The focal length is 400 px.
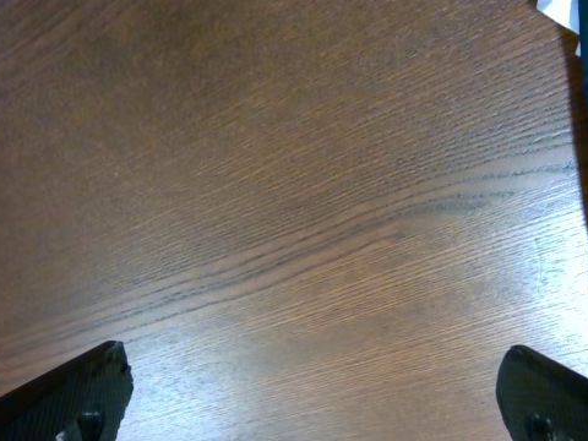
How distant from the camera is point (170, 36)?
0.679 feet

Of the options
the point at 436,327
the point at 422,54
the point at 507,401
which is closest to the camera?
the point at 507,401

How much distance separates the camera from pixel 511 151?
197mm

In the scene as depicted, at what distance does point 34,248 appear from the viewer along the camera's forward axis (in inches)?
10.76

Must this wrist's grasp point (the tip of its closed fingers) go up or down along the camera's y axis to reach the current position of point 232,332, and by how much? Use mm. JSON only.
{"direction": "down", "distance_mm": 41}

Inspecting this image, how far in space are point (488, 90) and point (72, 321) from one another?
1.001ft

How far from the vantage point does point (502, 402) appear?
0.300ft

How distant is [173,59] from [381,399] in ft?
0.815

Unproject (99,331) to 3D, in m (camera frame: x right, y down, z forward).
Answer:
(-0.138, 0.079, 0.290)

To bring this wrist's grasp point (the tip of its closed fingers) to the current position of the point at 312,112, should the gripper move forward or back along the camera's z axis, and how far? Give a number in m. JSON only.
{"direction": "forward", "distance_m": 0.113}

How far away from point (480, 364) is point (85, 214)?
268 millimetres

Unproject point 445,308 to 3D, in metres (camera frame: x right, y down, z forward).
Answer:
(0.092, 0.053, 0.236)

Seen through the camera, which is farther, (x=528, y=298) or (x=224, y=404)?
(x=224, y=404)

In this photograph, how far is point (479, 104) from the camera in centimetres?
19.2

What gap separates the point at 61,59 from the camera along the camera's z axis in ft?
0.729

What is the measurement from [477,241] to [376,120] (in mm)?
89

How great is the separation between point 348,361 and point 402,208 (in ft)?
0.368

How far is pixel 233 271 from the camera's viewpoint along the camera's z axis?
252 millimetres

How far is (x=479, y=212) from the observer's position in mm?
212

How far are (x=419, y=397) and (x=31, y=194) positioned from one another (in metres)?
0.285

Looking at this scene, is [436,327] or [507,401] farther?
[436,327]

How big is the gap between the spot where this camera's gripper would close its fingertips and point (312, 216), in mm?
140

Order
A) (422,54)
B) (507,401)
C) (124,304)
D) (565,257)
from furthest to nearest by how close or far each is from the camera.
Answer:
(124,304) > (565,257) > (422,54) > (507,401)

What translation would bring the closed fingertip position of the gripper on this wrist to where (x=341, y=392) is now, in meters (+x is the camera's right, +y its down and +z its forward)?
(0.028, 0.084, 0.178)

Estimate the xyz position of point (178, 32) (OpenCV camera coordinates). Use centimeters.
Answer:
(-5.9, -9.7, 20.6)

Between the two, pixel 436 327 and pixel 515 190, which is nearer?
pixel 515 190

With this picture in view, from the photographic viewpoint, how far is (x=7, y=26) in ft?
0.726
